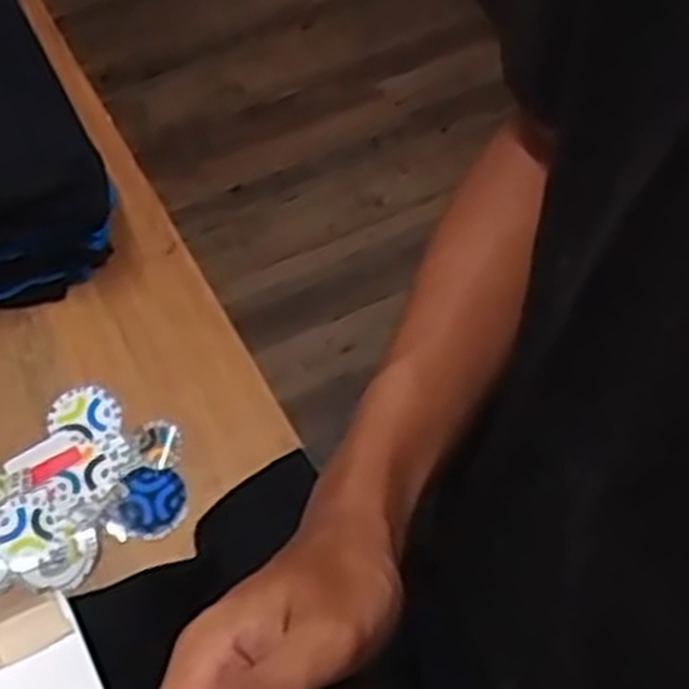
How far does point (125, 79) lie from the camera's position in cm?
197.6

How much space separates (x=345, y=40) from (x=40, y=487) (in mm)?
1571

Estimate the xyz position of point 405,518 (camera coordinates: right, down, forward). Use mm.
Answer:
(24, 69, 408)

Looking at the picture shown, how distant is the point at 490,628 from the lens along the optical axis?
0.49 metres

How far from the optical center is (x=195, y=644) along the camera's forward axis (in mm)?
344

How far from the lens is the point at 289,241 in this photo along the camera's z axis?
1.85m

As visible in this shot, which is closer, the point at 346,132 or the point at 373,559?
the point at 373,559

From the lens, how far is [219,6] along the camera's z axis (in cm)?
213.9

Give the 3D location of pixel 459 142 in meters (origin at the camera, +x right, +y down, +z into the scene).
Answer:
(0.227, -0.399, 1.995)

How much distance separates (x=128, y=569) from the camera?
0.73 meters

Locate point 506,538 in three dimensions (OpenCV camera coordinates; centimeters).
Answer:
(7.1, 8.5, 45.1)

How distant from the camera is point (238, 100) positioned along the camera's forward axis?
1990 mm

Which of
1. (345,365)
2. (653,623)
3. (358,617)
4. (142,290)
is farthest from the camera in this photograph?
(345,365)

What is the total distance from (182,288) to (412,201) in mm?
1108

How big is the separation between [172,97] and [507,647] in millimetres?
1669

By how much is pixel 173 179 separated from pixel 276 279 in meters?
0.28

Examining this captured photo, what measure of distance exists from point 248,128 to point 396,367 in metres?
1.60

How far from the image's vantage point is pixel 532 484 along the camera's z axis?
425 millimetres

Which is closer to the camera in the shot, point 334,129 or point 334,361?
point 334,361

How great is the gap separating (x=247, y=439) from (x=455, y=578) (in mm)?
320

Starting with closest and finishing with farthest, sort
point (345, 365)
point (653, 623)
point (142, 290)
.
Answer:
point (653, 623) → point (142, 290) → point (345, 365)

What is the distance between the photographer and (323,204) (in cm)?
189.3

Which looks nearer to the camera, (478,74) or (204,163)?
(204,163)
